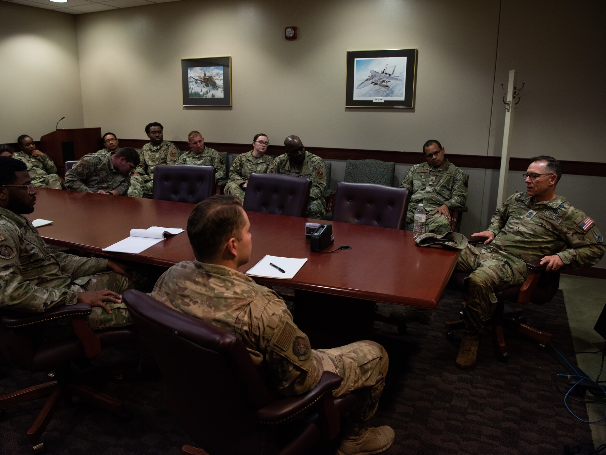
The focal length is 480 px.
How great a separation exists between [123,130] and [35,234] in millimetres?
4832

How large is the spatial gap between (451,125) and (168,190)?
2.87m

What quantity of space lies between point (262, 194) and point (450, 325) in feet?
5.33

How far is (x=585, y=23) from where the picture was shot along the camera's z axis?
4.21m

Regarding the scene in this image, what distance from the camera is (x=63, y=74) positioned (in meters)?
6.67

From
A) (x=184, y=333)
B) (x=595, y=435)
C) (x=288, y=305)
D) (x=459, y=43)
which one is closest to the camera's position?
(x=184, y=333)

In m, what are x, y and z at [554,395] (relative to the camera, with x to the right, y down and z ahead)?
(1.32, 0.88, 2.50)

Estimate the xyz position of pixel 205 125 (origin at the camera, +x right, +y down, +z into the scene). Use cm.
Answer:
(-125, -130, 609)

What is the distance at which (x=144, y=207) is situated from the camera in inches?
137

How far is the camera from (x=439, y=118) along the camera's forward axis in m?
4.87

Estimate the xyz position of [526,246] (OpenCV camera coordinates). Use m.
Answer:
(1.39, 0.12, 2.96)

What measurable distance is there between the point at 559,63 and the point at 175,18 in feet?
14.6

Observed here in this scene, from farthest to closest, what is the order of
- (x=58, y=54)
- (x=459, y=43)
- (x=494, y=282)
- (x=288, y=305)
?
(x=58, y=54), (x=459, y=43), (x=288, y=305), (x=494, y=282)

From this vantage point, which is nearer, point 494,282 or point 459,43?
point 494,282

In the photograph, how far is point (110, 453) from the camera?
2.03m

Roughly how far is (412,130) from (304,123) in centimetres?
125

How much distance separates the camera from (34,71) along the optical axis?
628cm

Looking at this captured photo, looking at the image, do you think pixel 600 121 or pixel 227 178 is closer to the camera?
pixel 600 121

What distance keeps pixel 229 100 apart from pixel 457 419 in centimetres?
466

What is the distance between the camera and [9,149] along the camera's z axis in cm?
523

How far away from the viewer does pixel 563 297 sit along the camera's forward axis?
3.89 metres

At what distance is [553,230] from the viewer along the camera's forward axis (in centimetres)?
289
